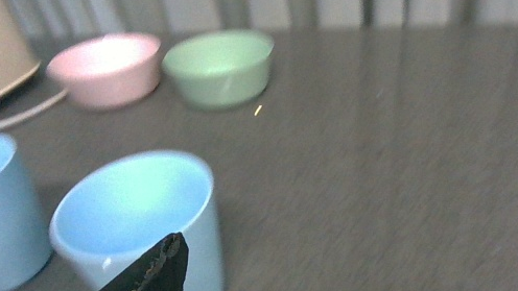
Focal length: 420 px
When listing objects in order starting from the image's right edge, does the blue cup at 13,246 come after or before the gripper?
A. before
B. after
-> B
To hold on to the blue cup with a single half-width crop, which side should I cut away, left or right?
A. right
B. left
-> A
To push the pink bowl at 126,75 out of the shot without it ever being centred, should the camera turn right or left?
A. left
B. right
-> B
